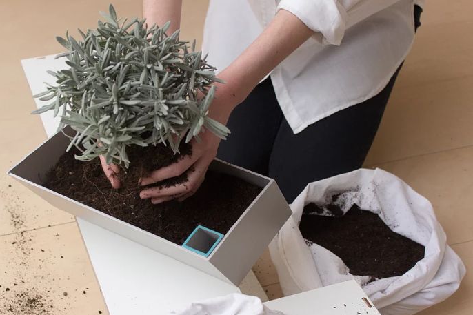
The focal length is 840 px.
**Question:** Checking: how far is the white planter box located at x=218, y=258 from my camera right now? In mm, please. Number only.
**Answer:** 1282

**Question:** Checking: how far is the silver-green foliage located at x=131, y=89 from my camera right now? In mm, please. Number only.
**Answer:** 1237

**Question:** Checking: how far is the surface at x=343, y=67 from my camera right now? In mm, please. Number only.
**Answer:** 1726

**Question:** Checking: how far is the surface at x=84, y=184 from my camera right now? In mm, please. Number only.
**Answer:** 1436

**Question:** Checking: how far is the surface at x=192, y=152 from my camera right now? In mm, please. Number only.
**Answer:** 1335

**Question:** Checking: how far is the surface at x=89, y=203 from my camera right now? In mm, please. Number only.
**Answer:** 1405

